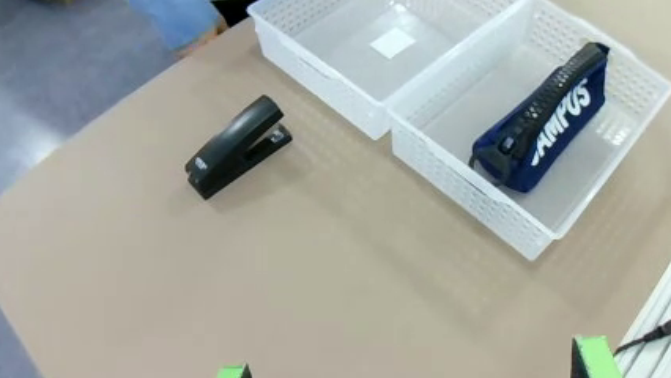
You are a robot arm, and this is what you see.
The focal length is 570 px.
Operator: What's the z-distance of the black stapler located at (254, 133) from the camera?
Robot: ~56.5 centimeters
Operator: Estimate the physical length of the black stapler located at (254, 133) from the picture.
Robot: ~11.5 centimeters
